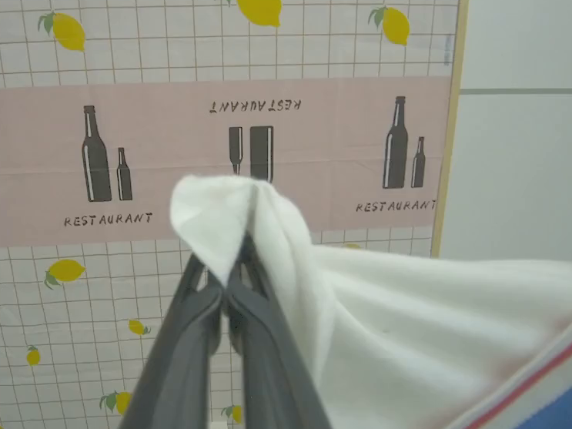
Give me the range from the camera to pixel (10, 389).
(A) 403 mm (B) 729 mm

B

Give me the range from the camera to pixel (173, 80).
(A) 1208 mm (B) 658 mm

B

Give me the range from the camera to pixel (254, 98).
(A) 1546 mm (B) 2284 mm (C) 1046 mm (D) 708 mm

D

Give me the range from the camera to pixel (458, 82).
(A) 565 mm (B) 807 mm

B

